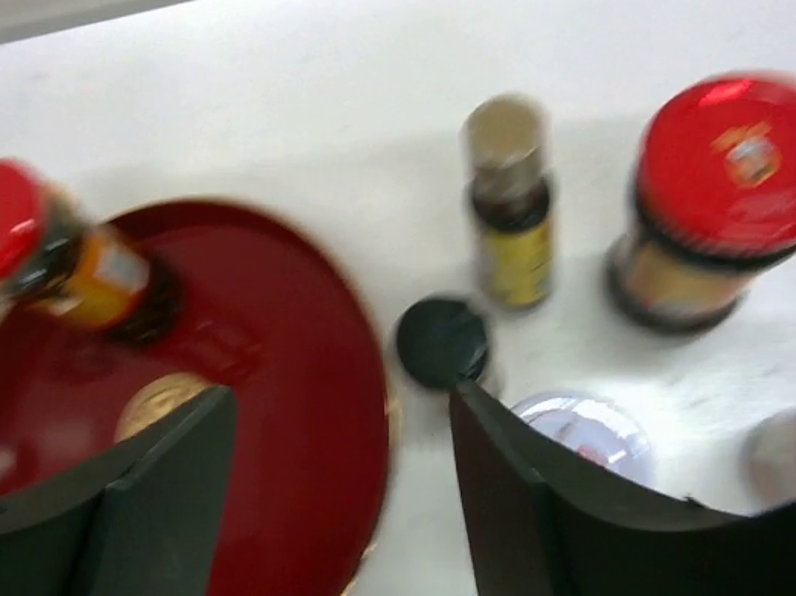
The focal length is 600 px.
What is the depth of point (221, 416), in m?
0.134
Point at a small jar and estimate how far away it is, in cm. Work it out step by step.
Position in the image: (508, 192)
Edges: (470, 204), (551, 199)
Apparent span = √((551 − 470)² + (204 − 199)²) = 81 px
Actual span ≈ 3.3 cm
Depth = focal length × actual span ÷ apparent span = 600 × 3.3 ÷ 81 = 24.4 cm
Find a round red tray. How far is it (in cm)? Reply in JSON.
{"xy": [275, 328], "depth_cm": 37.5}
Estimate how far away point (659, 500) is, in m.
0.075
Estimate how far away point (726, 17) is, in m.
0.358
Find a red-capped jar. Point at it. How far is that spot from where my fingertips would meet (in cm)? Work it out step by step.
Where the fingertips would meet: pixel (341, 397), depth ≈ 14.9 cm
Red-capped jar: pixel (740, 180), depth ≈ 19.9 cm
Ahead = object depth − fingertip depth = 19.9 − 14.9 = 5.0 cm
Right of the fingertips ≈ 13.2 cm
Down from the fingertips ≈ -6.6 cm
Straight-line distance = √(ahead² + right² + down²) = √(5.0² + 13.2² + (-6.6)²) = 15.6 cm
